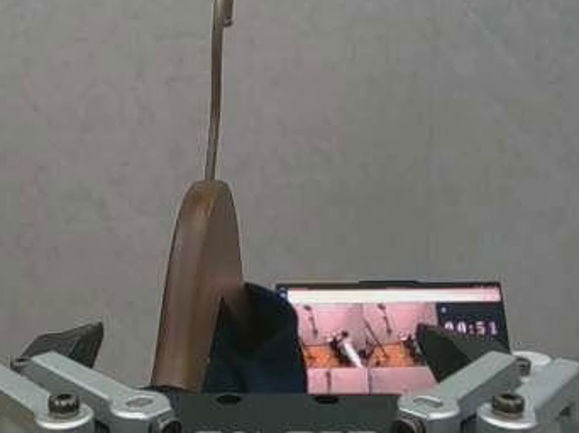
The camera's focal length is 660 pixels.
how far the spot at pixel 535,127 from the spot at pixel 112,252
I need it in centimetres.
77.4 cm
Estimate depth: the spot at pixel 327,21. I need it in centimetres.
113.7 cm
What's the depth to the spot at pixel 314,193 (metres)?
1.165 m
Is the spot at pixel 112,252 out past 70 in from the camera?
no
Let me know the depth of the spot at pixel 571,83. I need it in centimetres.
120.2 cm
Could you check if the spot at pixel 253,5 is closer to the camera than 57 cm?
no
